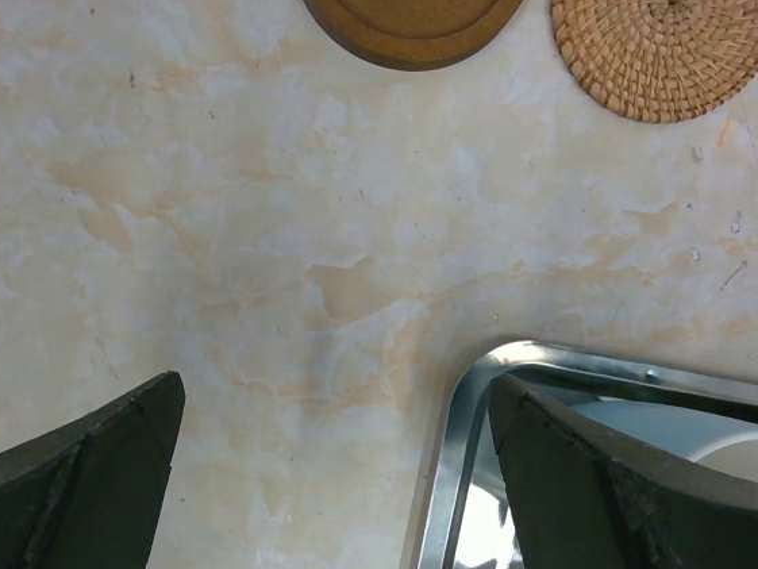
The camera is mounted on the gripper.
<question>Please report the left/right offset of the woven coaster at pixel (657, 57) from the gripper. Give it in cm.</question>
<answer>right by 14.7</answer>
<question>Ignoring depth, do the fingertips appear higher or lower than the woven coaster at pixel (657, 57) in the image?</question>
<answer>lower</answer>
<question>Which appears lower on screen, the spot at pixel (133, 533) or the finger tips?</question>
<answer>the spot at pixel (133, 533)</answer>
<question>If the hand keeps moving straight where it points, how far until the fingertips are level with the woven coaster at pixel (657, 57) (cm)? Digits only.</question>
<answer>16.7</answer>
